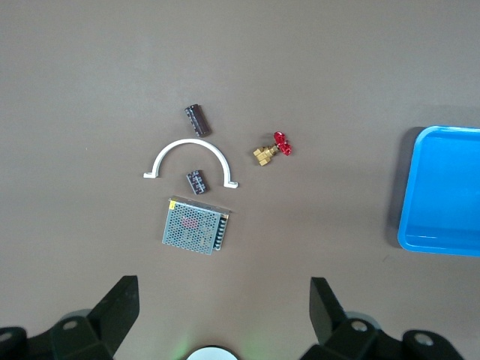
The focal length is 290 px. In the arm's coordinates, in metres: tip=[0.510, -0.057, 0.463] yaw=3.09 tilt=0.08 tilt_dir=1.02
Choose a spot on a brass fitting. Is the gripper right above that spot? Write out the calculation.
Brass fitting: pixel (264, 154)
Going straight down, the gripper lands at: (246, 177)
Gap right in the image ~ 0.039 m
Gap up in the image ~ 0.052 m
Image right, in the arm's axes = (cos(yaw), sin(yaw)) = (cos(3.09), sin(3.09)) = (-0.999, 0.052)
Image up, in the arm's axes = (-sin(yaw), cos(yaw)) = (-0.052, -0.999)
Move = gap right * image right + gap up * image up = 0.039 * (-0.999, 0.052) + 0.052 * (-0.052, -0.999) = (-0.042, -0.050) m
Goal = tip + move = (0.510, -0.057) + (-0.042, -0.050) = (0.468, -0.107) m
Length of the move = sqrt((-0.042)**2 + (-0.050)**2) = 0.065 m
Lined up (within 0.02 m)? 0.065 >= 0.02, so no
